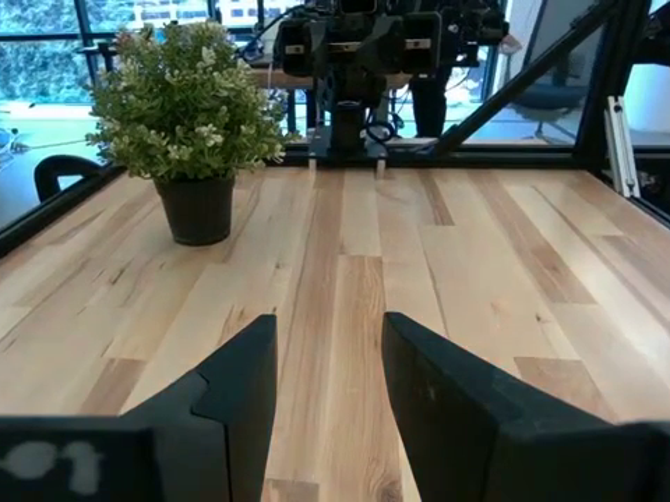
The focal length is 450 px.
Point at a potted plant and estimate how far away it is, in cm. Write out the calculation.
Position in the image: (187, 127)
Edge pixels: (117, 38), (235, 176)
Size in pixels = sqrt((235 - 117)**2 + (176 - 38)**2) = 182 px
Actual size ~ 15.8 cm
Distance from the camera = focal length * actual size / size in pixels = 450 * 15.8 / 182 = 39.1 cm
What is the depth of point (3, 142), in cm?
386.5
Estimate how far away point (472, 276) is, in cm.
42.2
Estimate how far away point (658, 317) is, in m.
0.360
